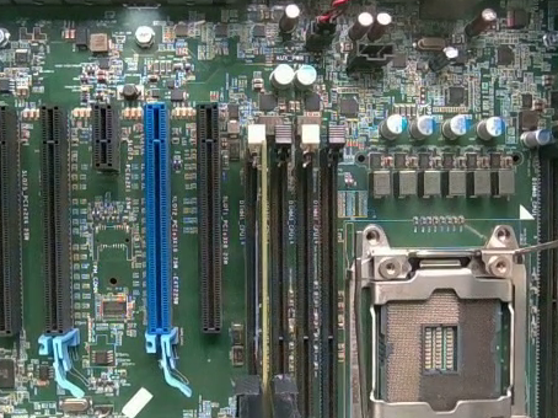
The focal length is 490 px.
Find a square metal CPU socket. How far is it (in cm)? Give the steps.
Pixel: (438, 328)
Edge pixels: (357, 344), (526, 344)
Size in pixels = 526 - 357 = 169 px
True size ~ 7.3 cm
Distance from the camera = focal length * true size / size in pixels = 490 * 7.3 / 169 = 21.2 cm
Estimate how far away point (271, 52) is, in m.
0.198
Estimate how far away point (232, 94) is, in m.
0.198
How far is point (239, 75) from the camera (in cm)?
19.8
